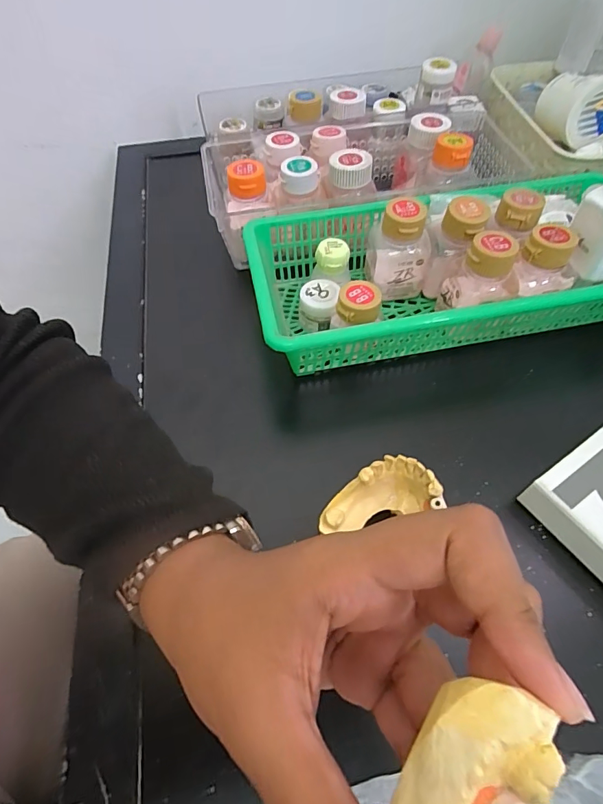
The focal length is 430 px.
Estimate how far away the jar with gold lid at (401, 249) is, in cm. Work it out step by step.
Endpoints: (405, 197), (392, 301)
Actual size ≈ 7.8 cm
Size in the image = sqrt((405 - 392)^2 + (301 - 197)^2) = 105 px
Distance = focal length * actual size / size in the image = 430 * 7.8 / 105 = 31.9 cm
